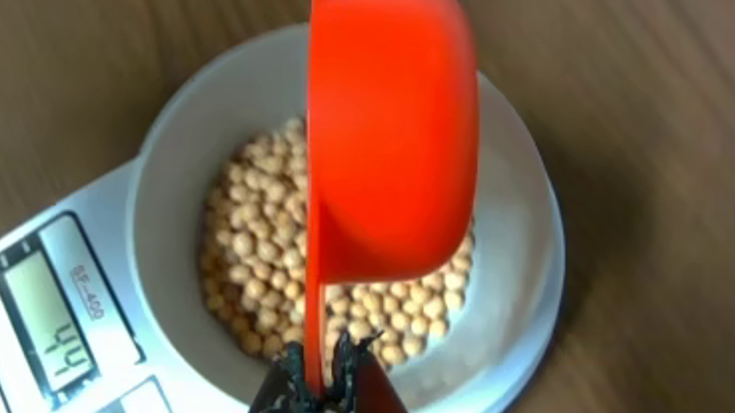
Looking through the camera, point (668,244) is about 27.2 cm away.
Along the camera's viewing axis, point (266,338) is 21.1 cm out.
The range from the camera to point (32,264) is 24.2 cm.
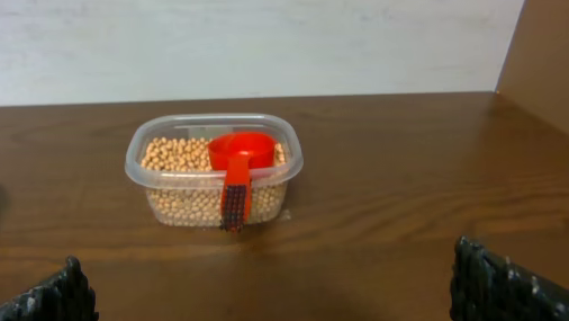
Looking through the camera, point (404,185) is about 43.1 cm away.
Along the camera's viewing axis, point (132,101) is 58.0 cm out.
The range from the camera to point (101,90) is 56.3 cm.
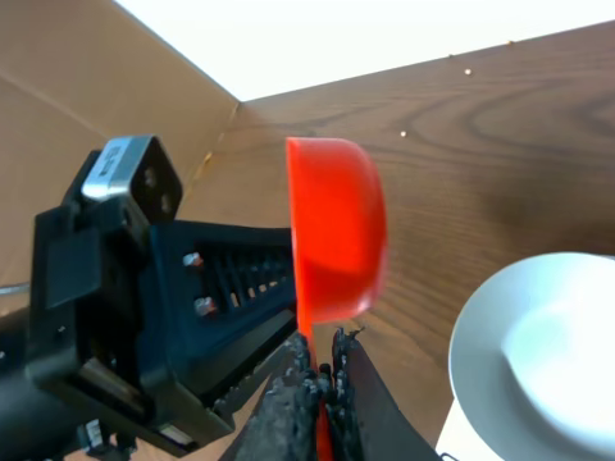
Looking through the camera, point (461,425) is about 28.7 cm away.
Along the camera's viewing axis, point (147,28) is 79.7 cm out.
The range from the camera to point (74,209) is 13.6 cm.
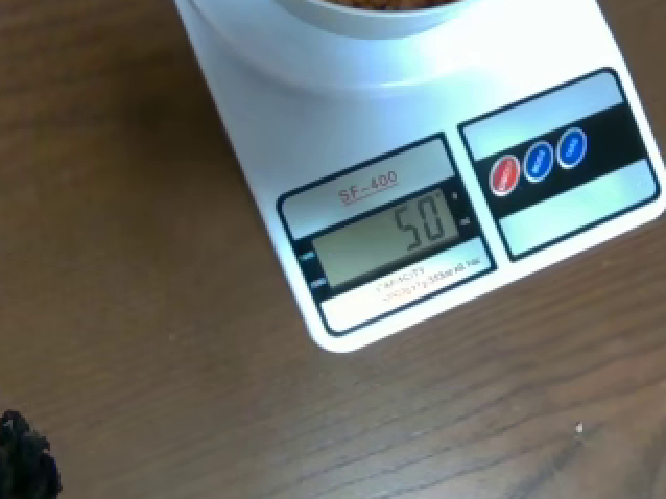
Looking through the camera, point (483,34) is about 24.3 cm away.
Along the camera's viewing axis, point (581,113) is 25.3 cm out.
The range from the camera to point (9,180) is 26.6 cm.
